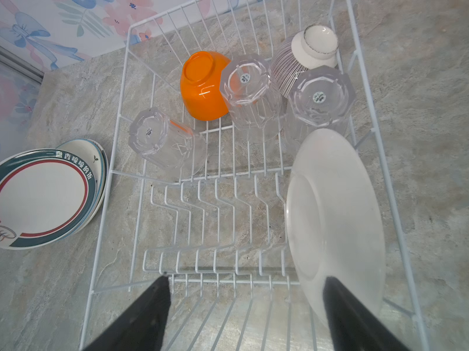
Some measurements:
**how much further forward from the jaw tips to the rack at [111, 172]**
18.7 centimeters

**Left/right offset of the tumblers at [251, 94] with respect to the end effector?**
right: 0.9 centimeters

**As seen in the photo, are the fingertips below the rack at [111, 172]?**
yes

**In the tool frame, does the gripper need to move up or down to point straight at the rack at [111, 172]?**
down

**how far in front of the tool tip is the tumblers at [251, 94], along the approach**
18.8 centimeters

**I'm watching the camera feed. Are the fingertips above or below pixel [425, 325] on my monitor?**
above

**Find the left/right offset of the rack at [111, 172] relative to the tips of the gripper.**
left: 18.3 centimeters

